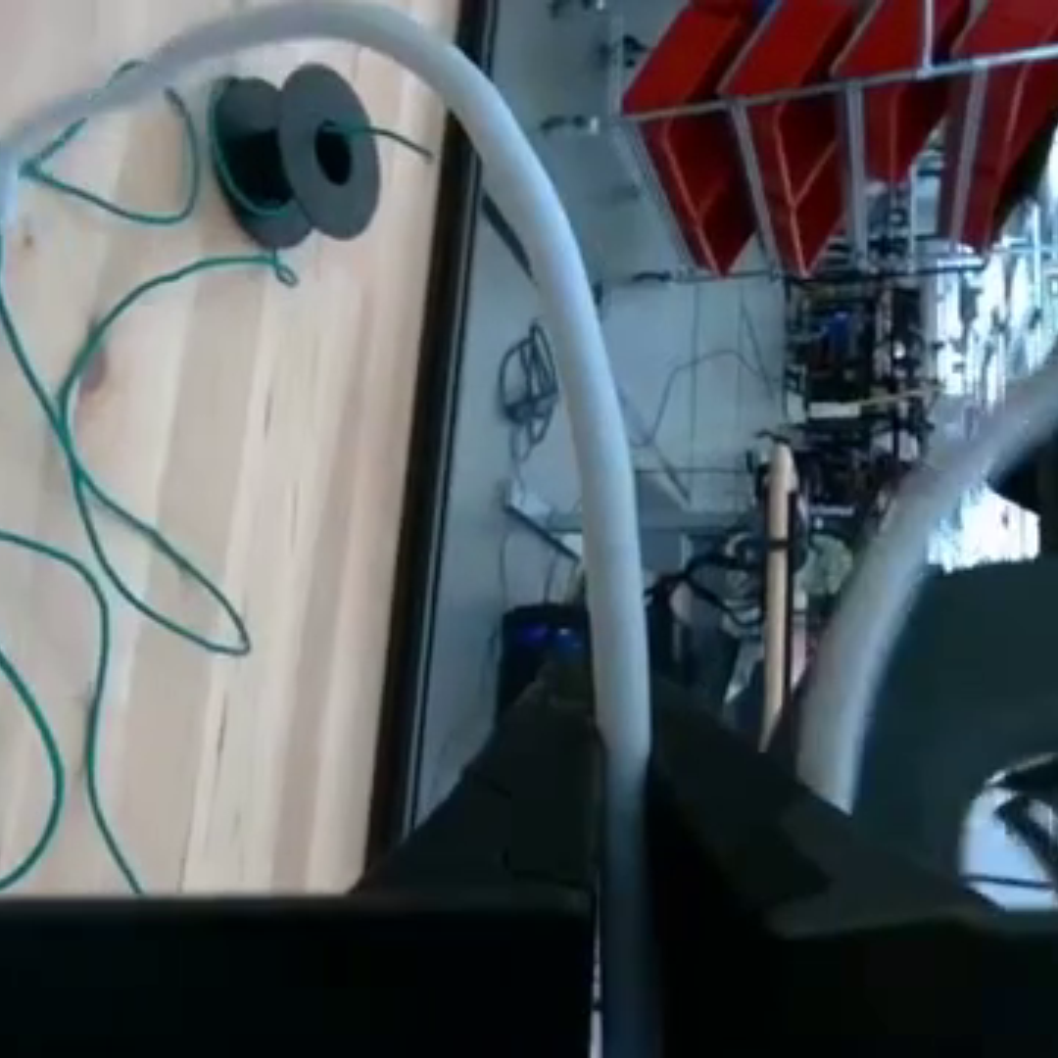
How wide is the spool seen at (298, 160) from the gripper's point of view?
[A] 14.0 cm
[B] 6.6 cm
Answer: [B] 6.6 cm
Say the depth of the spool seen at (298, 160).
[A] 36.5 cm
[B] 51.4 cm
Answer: [A] 36.5 cm
